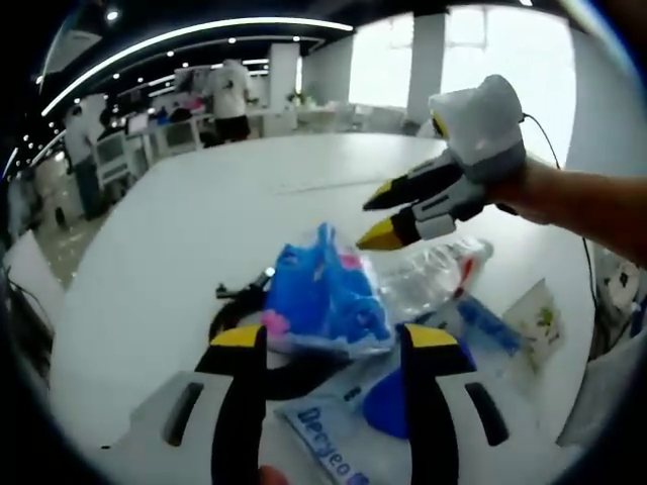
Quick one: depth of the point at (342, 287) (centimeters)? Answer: 17.3 cm.
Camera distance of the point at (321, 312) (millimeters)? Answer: 150 mm.
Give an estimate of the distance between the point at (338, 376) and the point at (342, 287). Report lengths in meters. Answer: 0.073 m.
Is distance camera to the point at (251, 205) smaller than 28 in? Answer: Yep.
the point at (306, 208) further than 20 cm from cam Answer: Yep.
